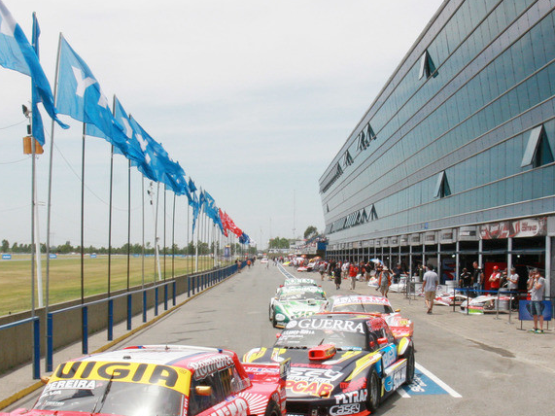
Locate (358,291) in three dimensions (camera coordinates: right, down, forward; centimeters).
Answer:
(530, 547, 4570)

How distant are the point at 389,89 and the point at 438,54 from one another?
17.7 meters

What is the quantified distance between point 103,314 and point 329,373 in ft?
45.7

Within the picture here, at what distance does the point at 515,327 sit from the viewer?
23.5 m

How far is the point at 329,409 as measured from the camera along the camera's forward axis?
962 centimetres

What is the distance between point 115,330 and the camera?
22188 millimetres

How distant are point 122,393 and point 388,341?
6.54m

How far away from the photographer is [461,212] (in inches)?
1611

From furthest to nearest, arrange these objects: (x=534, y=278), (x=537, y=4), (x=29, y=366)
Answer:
(x=537, y=4)
(x=534, y=278)
(x=29, y=366)

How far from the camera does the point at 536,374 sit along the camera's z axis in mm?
13764

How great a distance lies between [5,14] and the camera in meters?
14.5

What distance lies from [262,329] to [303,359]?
443 inches

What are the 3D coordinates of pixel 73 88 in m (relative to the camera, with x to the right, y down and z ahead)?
(-5.36, -3.09, 19.13)

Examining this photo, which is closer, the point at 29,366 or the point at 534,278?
the point at 29,366

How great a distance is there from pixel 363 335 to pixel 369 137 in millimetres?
66229

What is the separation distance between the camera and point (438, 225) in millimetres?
45586

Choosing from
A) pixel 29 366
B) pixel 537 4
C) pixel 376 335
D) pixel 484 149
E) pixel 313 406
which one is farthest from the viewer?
pixel 484 149

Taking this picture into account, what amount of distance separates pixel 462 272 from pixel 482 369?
28.2 meters

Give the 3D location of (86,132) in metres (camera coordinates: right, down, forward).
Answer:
(-5.46, -2.11, 20.68)

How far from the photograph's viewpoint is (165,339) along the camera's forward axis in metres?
20.1

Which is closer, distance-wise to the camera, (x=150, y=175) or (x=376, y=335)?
(x=376, y=335)

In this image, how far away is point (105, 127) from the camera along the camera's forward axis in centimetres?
2131

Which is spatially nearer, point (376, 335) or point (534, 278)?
point (376, 335)
